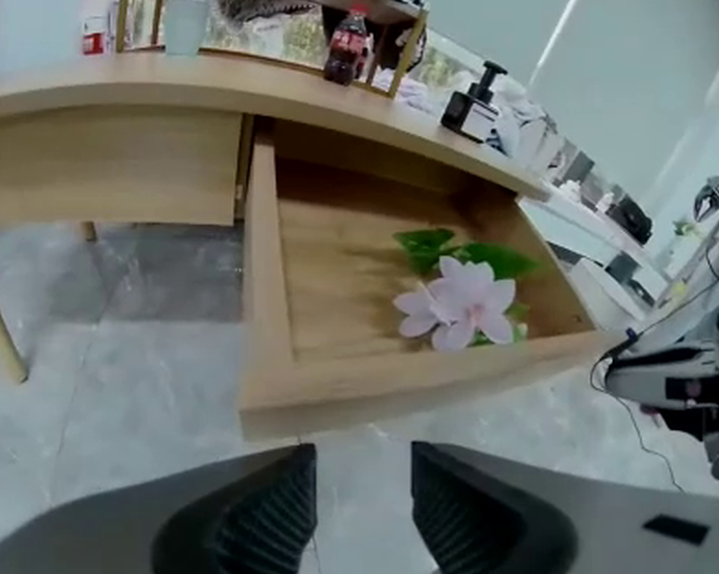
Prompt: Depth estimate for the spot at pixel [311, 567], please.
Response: ~28.5 centimetres

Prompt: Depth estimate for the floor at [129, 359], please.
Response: ~41.5 centimetres

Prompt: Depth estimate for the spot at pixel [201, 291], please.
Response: ~58.5 centimetres

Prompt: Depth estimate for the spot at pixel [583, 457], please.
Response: ~56.0 centimetres

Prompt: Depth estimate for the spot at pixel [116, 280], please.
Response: ~52.2 centimetres

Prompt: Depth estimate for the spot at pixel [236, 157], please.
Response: ~23.0 centimetres

